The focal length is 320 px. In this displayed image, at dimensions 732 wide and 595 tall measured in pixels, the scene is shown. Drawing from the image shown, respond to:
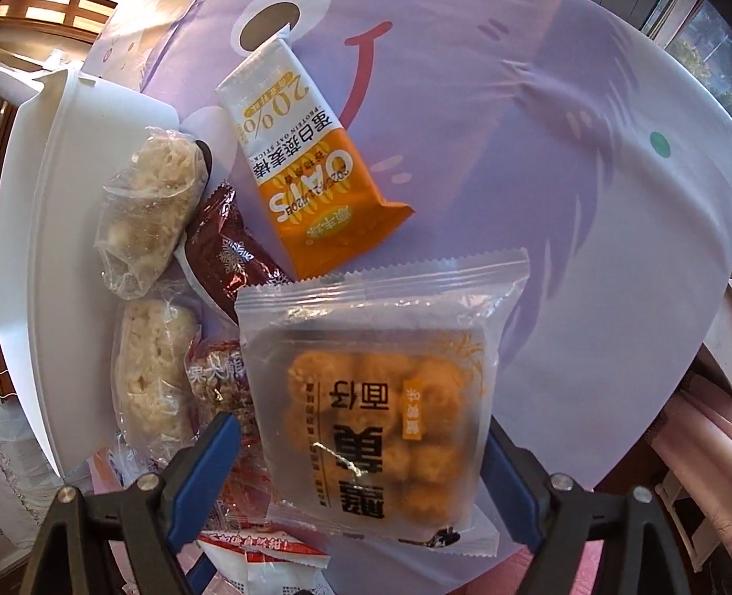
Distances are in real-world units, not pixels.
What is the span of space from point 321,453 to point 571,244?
0.116m

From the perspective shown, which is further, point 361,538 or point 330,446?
point 361,538

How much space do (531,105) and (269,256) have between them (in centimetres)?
12.4

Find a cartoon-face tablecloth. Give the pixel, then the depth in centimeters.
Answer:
[536,139], 9.9 centimeters

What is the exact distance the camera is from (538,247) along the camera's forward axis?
10.5 cm

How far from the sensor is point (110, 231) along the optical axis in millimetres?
112

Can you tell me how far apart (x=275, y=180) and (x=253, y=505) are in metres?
0.174

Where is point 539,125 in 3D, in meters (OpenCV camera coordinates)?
(0.066, -0.067, 0.097)

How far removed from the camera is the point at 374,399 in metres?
0.089

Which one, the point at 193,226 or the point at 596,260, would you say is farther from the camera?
the point at 193,226

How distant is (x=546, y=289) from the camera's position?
0.106 meters

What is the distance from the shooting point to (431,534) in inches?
3.45

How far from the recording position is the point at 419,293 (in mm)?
92

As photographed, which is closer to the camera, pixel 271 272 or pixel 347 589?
pixel 271 272

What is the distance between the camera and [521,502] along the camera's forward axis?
62 mm

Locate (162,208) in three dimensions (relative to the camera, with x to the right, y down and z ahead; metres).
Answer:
(-0.083, -0.039, 0.109)

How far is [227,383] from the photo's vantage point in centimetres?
12.6

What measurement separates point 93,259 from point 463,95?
193 millimetres
